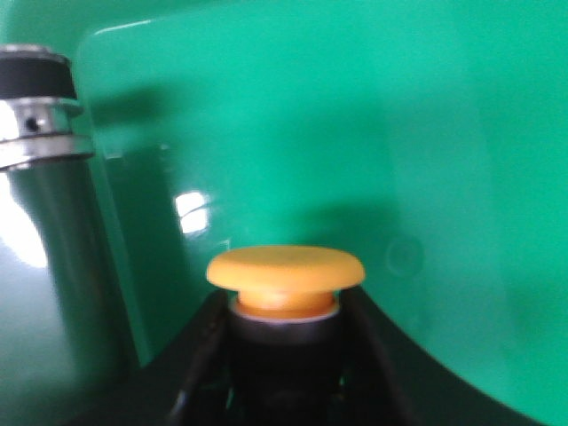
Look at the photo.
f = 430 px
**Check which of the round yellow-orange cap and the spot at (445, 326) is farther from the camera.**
The spot at (445, 326)

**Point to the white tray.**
No white tray visible

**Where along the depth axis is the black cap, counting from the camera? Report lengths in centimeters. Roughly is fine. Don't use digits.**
Twelve centimetres

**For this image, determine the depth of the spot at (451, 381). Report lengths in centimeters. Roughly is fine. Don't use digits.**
Seven centimetres

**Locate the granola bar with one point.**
Not found

